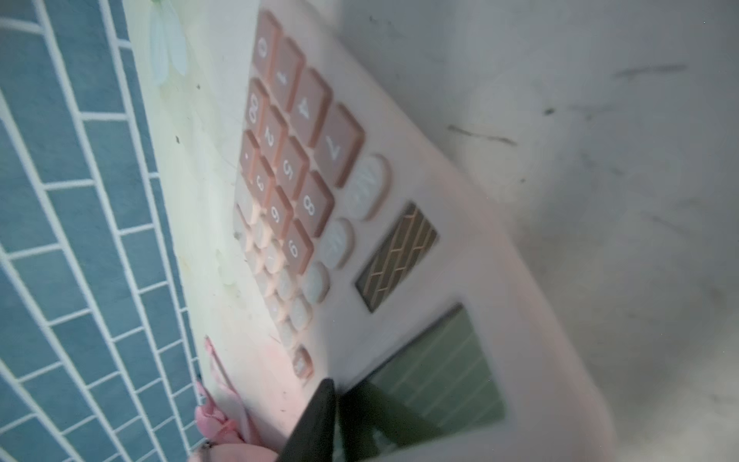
What's the camera depth reading for point [123, 339]? Use millimeters. A rough figure will do. Answer in JSON.
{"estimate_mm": 380}
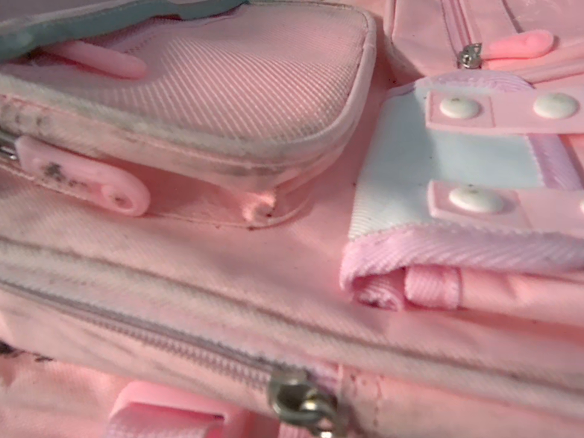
What's the camera depth reading for point [450, 99]? Use millimeters. A rough figure will do. Answer in JSON.
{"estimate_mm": 150}
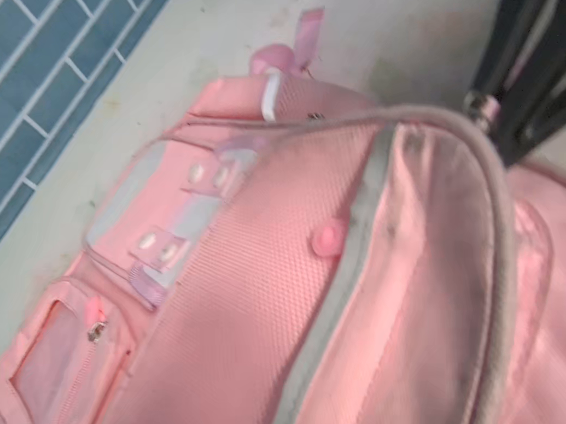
What's the camera depth reading for point [452, 173]? Use millimeters. A rough figure will do. Answer in JSON.
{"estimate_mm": 118}
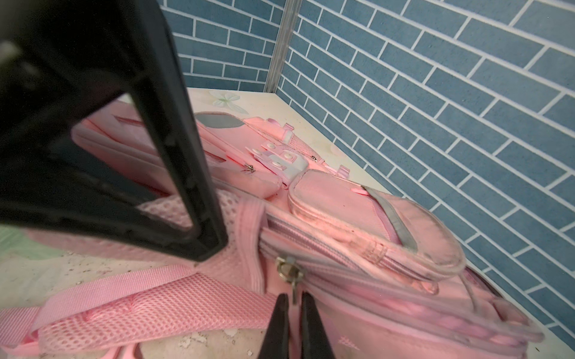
What's the camera depth reading for point [171, 343]? Use millimeters. A rough figure will do. Answer in JSON.
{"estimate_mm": 172}
